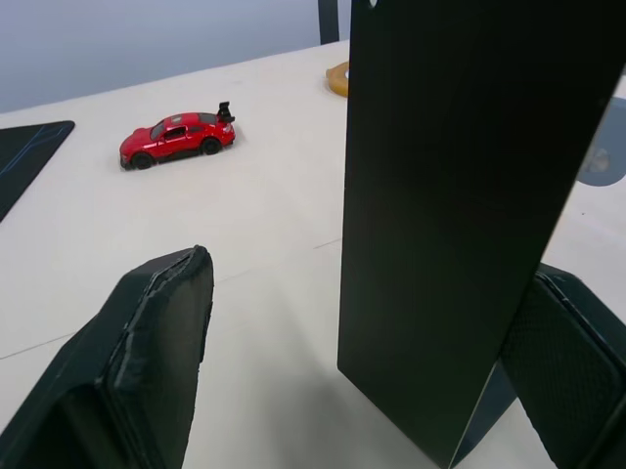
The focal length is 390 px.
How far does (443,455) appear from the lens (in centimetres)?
12.4

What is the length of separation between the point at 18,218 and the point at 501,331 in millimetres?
335

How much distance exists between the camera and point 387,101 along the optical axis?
8.2 centimetres

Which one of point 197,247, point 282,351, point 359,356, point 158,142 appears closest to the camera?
point 197,247

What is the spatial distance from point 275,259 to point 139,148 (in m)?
0.180

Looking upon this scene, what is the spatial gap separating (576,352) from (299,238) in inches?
7.10

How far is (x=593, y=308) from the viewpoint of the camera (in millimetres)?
65

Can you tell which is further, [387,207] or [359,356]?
[359,356]

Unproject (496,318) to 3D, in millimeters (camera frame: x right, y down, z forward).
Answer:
(39, 18, 79)

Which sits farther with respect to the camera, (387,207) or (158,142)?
(158,142)

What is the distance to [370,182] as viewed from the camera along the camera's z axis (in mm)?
95

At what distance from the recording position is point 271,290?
0.676 feet

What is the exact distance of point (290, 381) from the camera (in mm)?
164

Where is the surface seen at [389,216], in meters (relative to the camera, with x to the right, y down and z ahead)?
(0.019, -0.004, 0.093)

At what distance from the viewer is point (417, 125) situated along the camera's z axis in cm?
7.9

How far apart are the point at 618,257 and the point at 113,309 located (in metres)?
0.237

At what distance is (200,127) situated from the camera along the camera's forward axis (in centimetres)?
32.8

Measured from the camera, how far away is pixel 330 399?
157 millimetres

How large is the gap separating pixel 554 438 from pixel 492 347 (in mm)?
20

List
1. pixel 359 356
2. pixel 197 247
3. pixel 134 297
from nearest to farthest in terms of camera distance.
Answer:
pixel 134 297 → pixel 197 247 → pixel 359 356

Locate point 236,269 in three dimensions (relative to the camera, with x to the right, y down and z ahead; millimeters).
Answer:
(-43, 22, 221)

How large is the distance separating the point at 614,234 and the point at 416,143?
0.654ft

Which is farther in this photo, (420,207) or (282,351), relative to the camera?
(282,351)
